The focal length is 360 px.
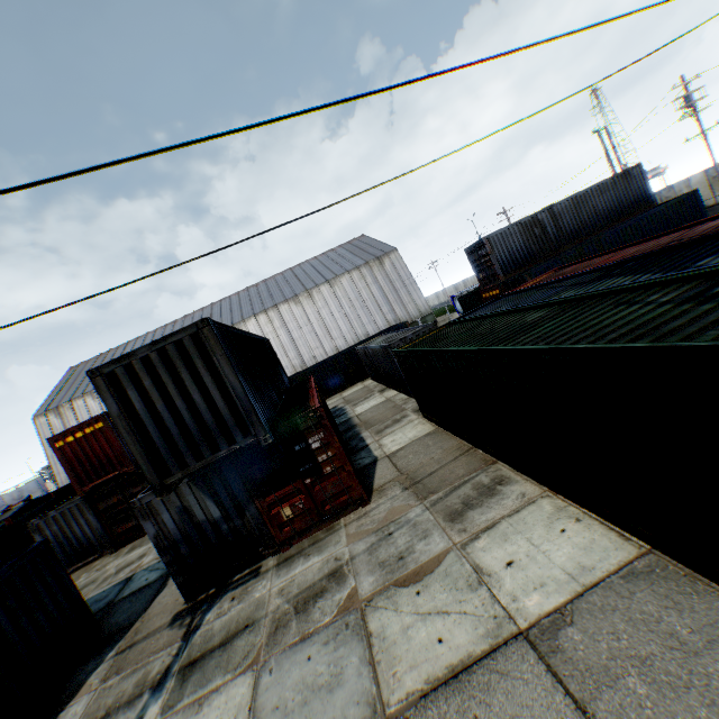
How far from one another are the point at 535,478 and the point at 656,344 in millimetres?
4765

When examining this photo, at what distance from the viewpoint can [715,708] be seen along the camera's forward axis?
10.5ft

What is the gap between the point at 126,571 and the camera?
13.6m

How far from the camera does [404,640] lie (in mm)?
5285

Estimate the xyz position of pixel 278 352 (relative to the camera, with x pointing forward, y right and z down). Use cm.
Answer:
(4391, -995, -89)

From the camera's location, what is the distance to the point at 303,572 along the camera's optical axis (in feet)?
26.7

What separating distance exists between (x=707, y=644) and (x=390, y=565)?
4586 mm

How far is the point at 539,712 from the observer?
12.3 ft

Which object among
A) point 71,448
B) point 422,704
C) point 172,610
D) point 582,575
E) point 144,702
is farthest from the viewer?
point 71,448

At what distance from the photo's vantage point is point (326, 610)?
6.64 m

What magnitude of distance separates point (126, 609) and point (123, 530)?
7.55 meters

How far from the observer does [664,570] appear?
4531 millimetres

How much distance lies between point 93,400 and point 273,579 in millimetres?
44373

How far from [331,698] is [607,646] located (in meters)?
3.60

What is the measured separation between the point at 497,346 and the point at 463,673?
187 inches

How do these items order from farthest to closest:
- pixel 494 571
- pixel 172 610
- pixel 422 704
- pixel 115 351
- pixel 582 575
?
pixel 115 351 → pixel 172 610 → pixel 494 571 → pixel 582 575 → pixel 422 704

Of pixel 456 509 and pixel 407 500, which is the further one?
pixel 407 500

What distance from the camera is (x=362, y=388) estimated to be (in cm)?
2800

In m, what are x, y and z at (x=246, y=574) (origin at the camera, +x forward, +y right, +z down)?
(9.21, -2.89, 5.51)

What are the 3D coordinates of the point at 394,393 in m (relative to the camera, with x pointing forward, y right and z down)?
(20.92, 2.06, 1.99)

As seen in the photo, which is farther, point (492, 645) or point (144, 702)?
point (144, 702)

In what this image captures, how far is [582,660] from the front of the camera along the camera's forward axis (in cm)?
402

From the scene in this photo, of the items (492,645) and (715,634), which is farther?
(492,645)
